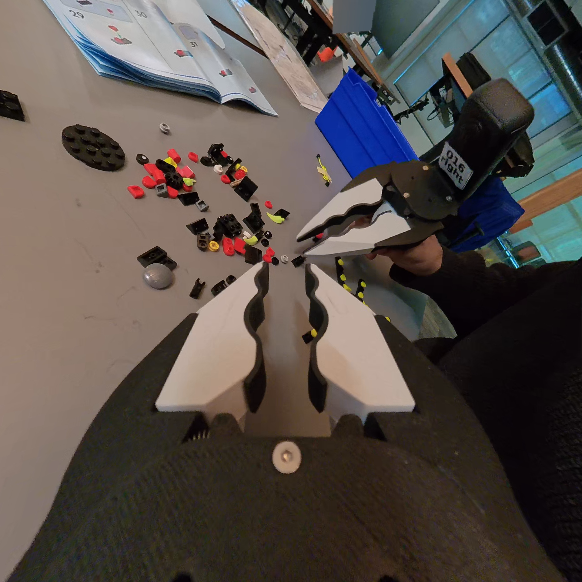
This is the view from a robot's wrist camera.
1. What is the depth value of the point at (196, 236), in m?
0.185 m
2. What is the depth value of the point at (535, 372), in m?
0.194 m
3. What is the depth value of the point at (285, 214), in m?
0.270 m
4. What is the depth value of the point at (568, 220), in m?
4.139 m
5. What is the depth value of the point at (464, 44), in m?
4.967 m
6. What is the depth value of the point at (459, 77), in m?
1.313 m
